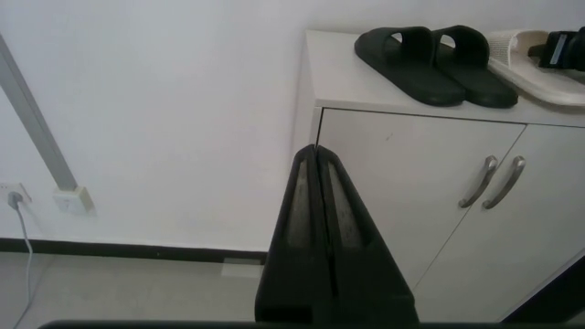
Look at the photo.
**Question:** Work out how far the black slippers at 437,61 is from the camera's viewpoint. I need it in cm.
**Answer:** 46.2 cm

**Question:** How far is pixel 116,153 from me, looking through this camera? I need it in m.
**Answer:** 0.787 m

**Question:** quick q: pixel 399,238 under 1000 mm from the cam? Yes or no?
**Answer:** yes

